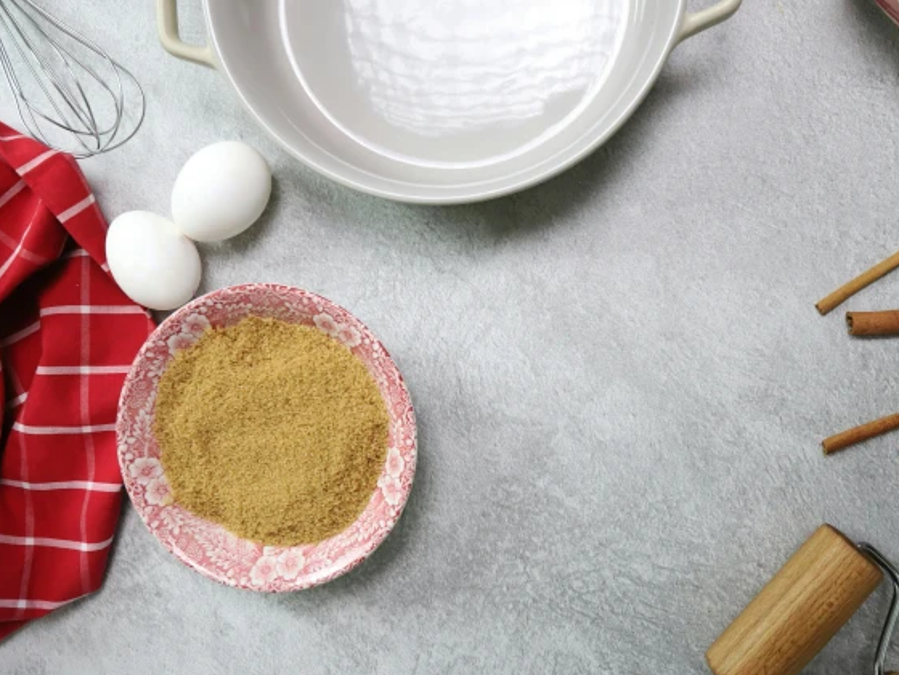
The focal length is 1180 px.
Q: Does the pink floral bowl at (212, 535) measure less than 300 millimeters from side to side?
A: yep
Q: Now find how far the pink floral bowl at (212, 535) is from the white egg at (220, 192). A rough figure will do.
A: 174 millimeters
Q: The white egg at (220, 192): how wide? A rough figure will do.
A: 47 millimeters
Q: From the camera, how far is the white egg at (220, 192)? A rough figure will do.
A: 598 millimeters
